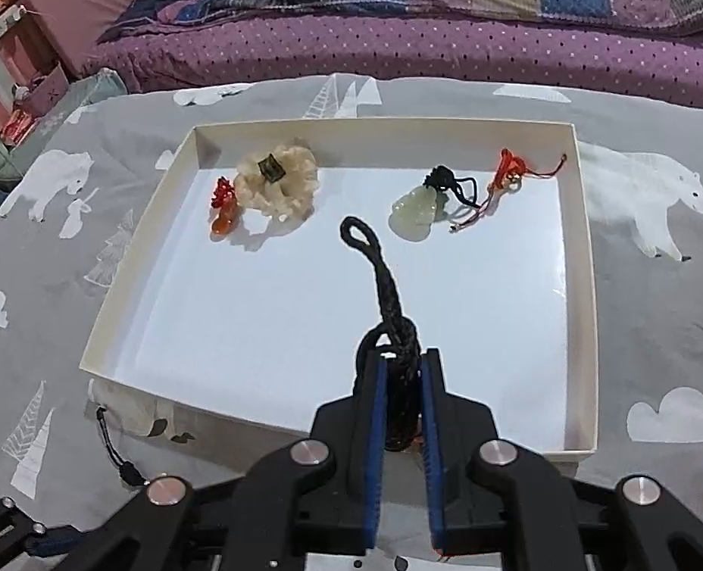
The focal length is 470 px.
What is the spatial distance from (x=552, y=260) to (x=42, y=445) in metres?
0.412

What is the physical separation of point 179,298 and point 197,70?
3.434ft

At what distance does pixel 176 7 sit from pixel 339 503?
5.167 ft

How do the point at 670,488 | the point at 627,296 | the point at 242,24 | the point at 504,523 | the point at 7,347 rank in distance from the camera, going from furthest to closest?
1. the point at 242,24
2. the point at 7,347
3. the point at 627,296
4. the point at 670,488
5. the point at 504,523

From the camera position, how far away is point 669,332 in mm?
246

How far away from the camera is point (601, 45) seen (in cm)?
78.4

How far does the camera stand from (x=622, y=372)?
9.59 inches

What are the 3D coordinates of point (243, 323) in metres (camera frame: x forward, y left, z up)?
(0.319, 0.075, -0.027)

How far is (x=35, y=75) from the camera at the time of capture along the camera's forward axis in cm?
123.2

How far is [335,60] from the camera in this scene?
1003 millimetres

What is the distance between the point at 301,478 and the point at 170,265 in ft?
1.051

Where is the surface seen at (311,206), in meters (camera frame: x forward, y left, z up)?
(0.357, 0.031, 0.061)

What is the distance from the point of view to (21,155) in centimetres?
111.3

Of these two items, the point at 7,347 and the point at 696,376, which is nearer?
the point at 696,376

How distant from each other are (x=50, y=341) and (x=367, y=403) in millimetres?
373

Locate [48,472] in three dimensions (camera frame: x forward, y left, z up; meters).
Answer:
(0.289, 0.240, -0.151)

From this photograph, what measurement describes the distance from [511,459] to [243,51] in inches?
48.40

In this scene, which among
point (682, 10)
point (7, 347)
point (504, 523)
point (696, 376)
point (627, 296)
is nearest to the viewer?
point (504, 523)

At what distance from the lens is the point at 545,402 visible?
0.815ft

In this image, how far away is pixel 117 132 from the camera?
0.481m

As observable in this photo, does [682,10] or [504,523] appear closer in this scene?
[504,523]

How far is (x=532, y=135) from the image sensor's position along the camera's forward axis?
31.5 cm

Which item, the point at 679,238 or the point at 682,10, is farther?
the point at 682,10
